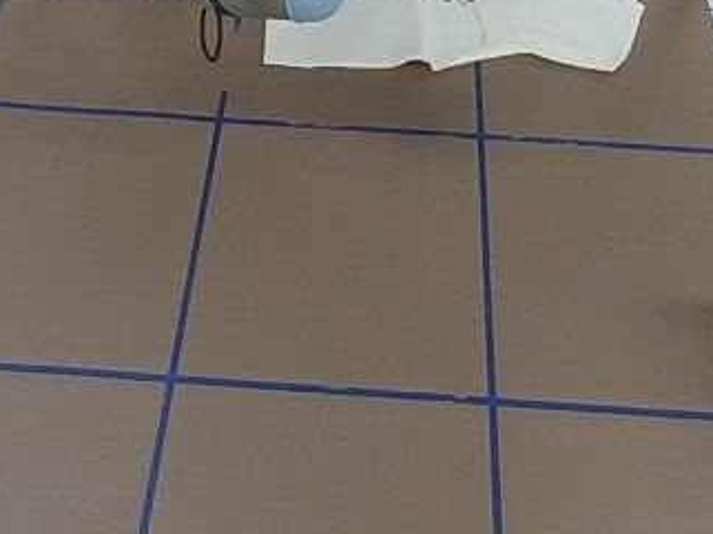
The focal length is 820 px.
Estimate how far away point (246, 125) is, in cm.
124.8
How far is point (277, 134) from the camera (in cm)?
123.5
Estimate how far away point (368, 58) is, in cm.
131.4
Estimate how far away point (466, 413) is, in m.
0.996
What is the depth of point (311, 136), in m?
1.233
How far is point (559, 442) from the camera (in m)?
0.977
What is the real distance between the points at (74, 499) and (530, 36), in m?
0.937
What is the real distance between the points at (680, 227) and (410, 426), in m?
0.482
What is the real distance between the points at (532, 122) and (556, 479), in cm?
52.3
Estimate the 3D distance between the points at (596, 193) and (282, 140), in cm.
46.5
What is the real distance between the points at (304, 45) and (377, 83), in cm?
13.8
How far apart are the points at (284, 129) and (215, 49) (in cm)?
21.2
